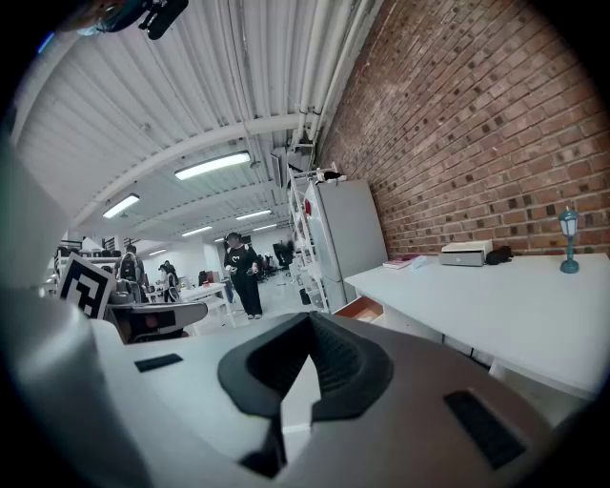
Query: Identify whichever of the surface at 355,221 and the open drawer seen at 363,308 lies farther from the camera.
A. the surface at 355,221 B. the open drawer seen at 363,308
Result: A
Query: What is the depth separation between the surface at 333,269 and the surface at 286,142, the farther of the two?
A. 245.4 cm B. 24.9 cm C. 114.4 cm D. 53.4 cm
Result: C
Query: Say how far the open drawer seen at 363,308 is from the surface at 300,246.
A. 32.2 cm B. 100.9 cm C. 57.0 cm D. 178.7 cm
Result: D
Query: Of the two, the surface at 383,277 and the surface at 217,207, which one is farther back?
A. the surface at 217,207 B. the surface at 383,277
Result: A
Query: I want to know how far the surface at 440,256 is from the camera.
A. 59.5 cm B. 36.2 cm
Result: A
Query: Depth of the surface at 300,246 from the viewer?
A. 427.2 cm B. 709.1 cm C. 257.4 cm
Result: C
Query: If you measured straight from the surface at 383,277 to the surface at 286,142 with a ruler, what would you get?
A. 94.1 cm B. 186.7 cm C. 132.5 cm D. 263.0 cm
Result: D
